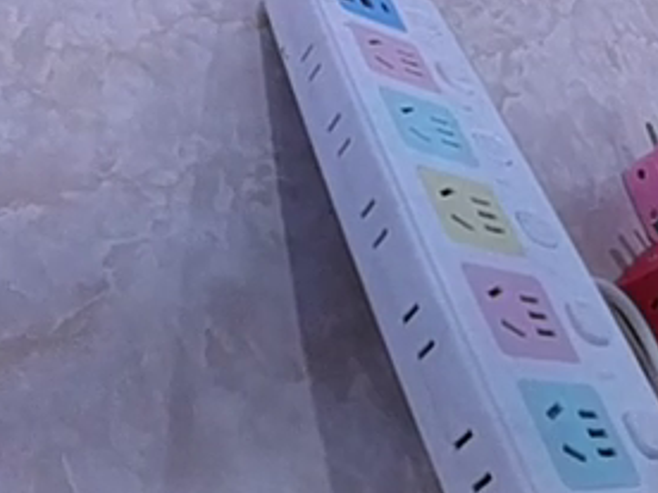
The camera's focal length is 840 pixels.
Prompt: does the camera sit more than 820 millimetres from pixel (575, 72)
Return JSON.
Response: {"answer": false}

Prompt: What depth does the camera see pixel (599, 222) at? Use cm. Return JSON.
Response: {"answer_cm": 44.3}

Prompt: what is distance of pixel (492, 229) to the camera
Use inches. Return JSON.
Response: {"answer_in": 11.2}

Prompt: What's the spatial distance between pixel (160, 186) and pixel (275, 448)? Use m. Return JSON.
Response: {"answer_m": 0.101}

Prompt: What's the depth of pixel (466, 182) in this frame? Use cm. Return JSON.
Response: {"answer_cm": 29.6}

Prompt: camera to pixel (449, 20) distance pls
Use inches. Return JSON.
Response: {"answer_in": 17.6}

